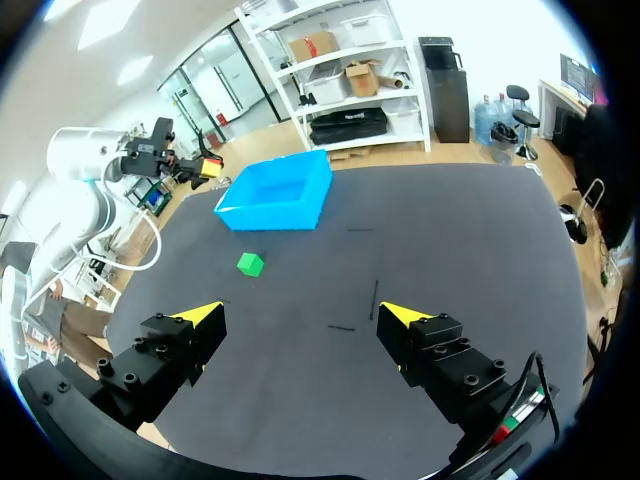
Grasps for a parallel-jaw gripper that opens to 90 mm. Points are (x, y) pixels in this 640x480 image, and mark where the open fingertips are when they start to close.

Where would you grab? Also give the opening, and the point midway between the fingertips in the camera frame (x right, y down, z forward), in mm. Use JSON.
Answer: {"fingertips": [[245, 281], [259, 254]], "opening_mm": 58, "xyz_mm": [-101, 63, 372]}

